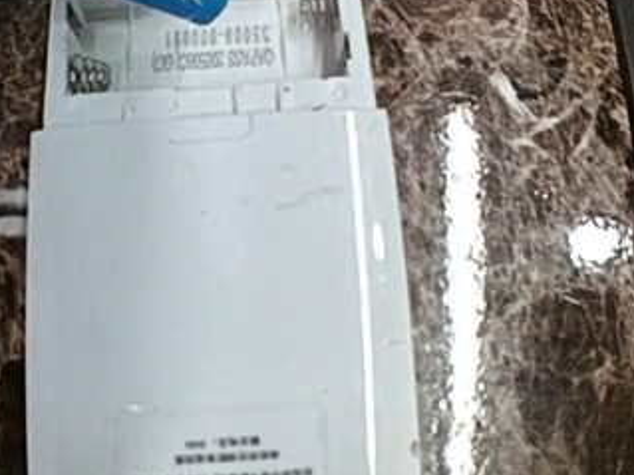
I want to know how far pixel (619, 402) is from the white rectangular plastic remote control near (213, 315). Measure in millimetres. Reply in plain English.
Around 73 millimetres, point to point.
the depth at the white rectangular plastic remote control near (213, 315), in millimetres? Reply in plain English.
About 92 millimetres.
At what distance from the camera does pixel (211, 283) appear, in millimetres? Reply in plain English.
It's roughly 93 millimetres from the lens.
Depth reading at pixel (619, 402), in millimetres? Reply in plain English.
111 millimetres.
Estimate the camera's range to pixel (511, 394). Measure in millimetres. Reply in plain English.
110 millimetres from the camera.
